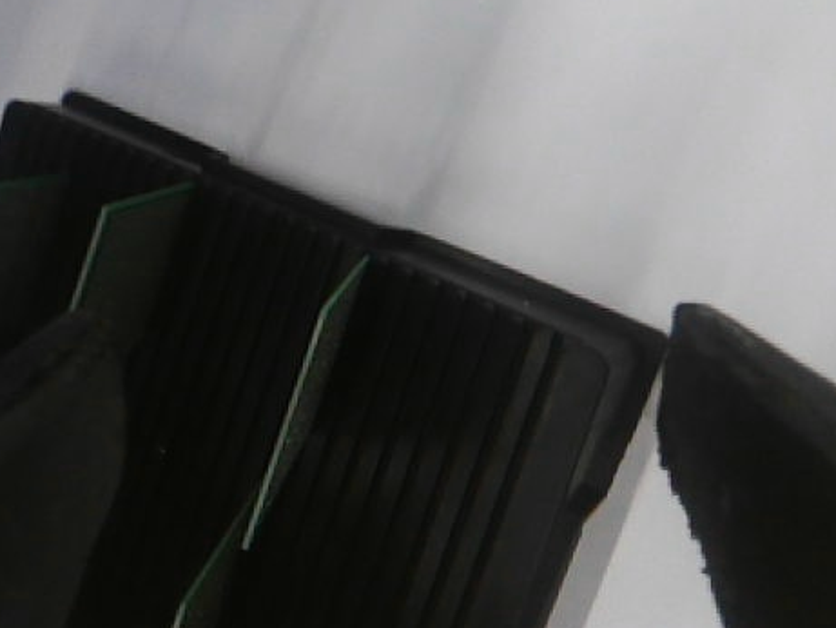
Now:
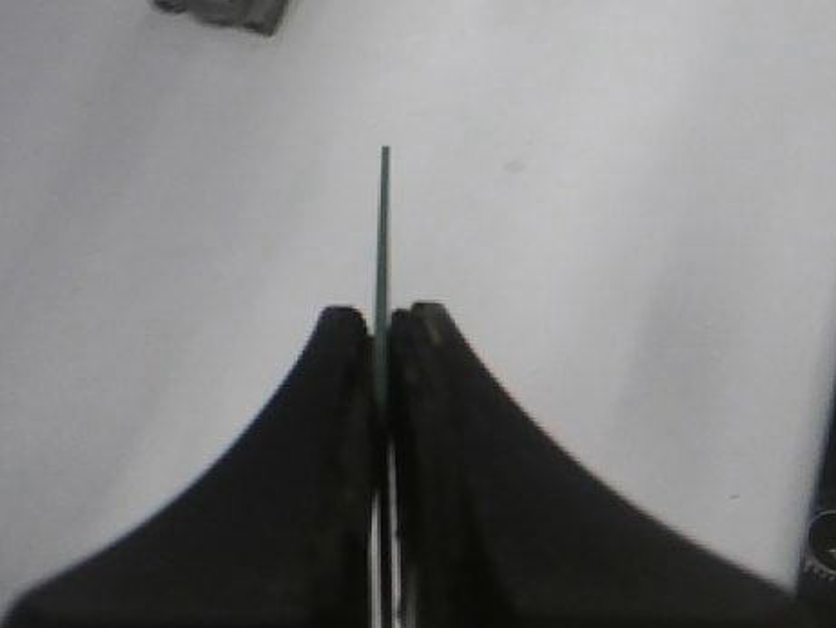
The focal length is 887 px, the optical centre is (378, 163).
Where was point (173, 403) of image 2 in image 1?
out of view
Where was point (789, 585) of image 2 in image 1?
out of view
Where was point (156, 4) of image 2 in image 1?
out of view
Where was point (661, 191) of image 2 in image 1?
out of view
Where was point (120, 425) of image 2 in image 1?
[469, 18]
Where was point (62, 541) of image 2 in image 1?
[429, 116]
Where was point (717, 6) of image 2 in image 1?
out of view
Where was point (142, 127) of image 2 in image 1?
out of view
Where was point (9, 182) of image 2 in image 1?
out of view
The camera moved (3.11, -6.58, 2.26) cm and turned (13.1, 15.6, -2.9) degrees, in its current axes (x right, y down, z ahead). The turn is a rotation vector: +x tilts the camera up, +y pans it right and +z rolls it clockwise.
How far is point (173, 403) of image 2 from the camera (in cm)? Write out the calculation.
Same point in image 1: out of view, so can't triangulate
Estimated depth ≈ 29.5 cm
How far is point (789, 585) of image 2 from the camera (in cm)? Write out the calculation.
Same point in image 1: out of view, so can't triangulate
Estimated depth ≈ 24.8 cm
